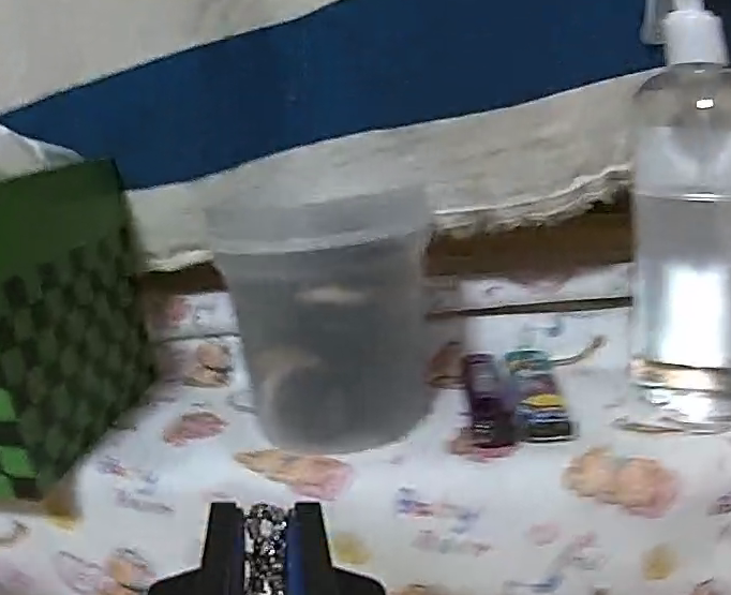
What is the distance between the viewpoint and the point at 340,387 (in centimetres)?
26.1

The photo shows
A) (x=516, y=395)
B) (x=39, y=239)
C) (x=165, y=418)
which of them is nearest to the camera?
(x=39, y=239)

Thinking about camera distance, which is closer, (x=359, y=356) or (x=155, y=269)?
(x=359, y=356)

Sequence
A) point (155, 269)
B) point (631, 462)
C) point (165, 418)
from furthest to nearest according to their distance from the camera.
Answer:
point (155, 269), point (165, 418), point (631, 462)

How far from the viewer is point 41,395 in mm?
248

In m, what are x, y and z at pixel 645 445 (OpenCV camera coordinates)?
(0.113, 0.056, 0.241)

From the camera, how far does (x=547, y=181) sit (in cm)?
28.3

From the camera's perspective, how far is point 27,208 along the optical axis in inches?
9.71

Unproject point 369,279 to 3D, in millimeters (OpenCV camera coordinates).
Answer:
(1, -7, 250)

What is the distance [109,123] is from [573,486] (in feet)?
0.915

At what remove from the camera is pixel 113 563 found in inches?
10.51

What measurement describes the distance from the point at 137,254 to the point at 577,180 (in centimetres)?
23.0

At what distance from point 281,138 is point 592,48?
0.524 ft

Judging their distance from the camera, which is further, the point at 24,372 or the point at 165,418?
the point at 165,418

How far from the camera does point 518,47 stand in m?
0.267

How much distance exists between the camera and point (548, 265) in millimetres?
345

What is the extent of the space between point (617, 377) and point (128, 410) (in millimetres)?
250

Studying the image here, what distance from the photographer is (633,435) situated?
0.248 m

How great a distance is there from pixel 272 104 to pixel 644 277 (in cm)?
19.6

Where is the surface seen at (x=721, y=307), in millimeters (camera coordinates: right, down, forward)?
(159, 1, 261)

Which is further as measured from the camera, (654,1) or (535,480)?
(654,1)

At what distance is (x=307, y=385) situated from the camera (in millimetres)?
262

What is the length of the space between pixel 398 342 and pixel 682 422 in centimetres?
12.7
